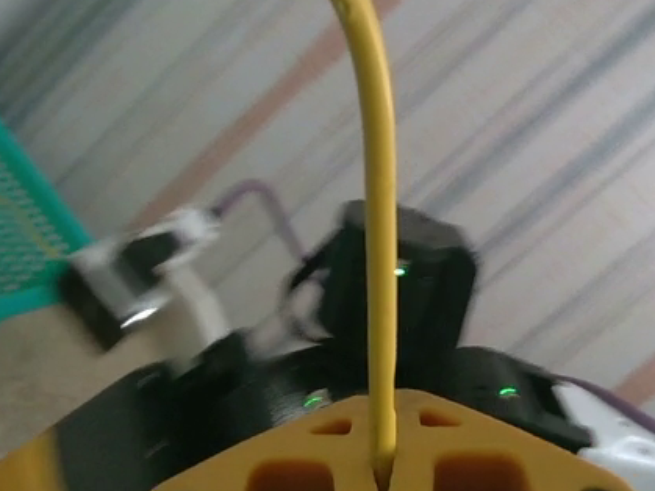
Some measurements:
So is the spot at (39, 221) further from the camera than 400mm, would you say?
yes
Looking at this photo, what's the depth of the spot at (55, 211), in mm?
561mm
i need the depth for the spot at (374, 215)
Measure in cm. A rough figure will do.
6cm
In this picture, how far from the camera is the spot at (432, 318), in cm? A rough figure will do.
28cm
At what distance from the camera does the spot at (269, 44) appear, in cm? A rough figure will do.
73cm
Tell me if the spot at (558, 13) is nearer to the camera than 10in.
no
